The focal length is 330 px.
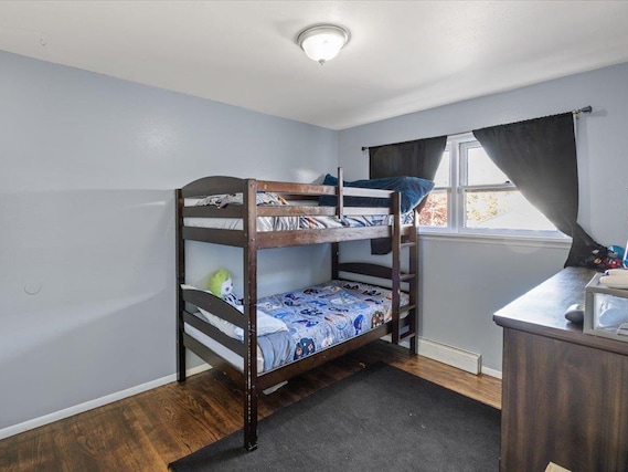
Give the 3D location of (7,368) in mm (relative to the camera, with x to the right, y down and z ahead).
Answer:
(-1894, 817, 1964)

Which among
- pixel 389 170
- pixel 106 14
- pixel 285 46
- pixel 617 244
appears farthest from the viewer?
pixel 389 170

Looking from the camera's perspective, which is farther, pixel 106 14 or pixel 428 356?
pixel 428 356

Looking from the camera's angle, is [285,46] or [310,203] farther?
[310,203]

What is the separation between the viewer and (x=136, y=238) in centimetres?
246

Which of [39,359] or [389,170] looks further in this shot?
[389,170]

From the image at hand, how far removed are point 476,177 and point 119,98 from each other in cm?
299

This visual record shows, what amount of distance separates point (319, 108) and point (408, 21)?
150 cm

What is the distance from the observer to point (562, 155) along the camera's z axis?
250 centimetres

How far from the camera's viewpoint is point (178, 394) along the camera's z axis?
8.19ft

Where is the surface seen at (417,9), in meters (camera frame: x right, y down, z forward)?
(0.50, -1.09, 1.63)

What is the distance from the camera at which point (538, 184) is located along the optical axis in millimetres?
2616

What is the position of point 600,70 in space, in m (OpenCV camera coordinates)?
(1.96, -1.13, 2.37)

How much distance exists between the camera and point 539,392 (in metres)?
1.17

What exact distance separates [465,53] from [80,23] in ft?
7.18

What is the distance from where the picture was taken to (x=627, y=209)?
2.31 meters

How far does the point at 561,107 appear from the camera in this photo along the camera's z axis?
2.52 m

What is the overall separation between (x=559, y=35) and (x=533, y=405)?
1947 mm

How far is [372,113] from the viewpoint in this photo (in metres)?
3.34

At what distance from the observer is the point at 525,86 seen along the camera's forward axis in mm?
2670

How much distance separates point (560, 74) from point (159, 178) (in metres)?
3.06

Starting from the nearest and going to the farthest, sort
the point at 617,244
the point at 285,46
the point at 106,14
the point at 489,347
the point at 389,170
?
the point at 106,14
the point at 285,46
the point at 617,244
the point at 489,347
the point at 389,170

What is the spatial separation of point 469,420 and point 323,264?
6.86ft
